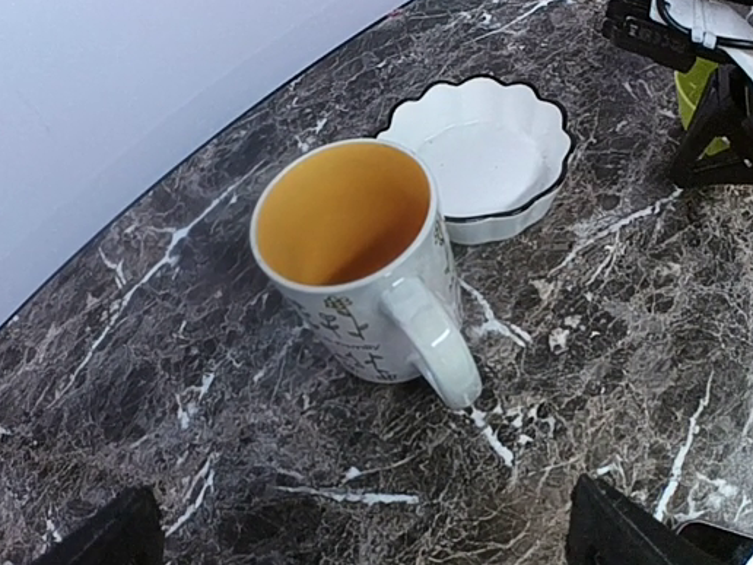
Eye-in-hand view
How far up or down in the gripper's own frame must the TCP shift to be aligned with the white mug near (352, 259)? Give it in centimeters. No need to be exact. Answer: 3cm down
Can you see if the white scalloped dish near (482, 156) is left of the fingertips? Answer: No
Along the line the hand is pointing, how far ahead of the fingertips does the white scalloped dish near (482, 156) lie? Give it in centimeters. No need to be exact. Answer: 30cm
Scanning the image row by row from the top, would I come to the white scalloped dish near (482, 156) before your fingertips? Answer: Yes
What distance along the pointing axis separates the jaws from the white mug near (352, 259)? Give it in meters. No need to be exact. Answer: 0.20m
